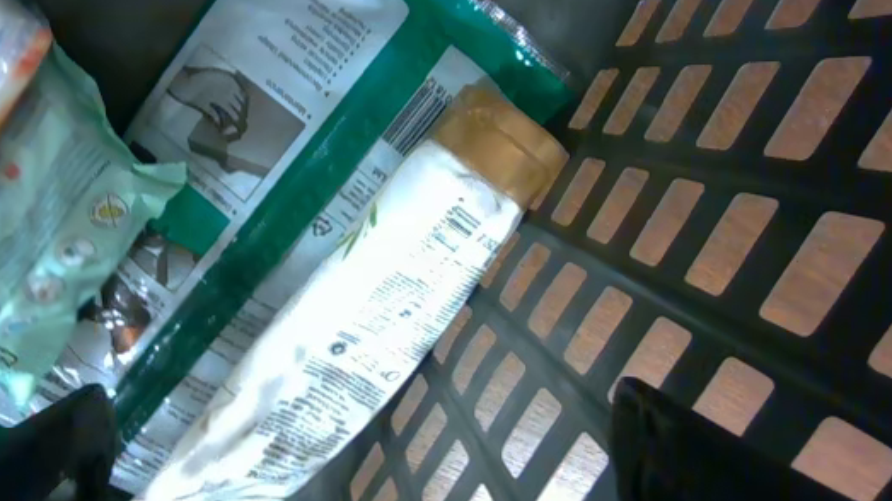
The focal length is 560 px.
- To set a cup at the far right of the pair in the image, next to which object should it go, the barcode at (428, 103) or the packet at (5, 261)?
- the barcode
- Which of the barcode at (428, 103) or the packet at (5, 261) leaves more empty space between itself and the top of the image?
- the packet
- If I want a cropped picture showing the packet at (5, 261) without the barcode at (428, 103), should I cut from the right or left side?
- right
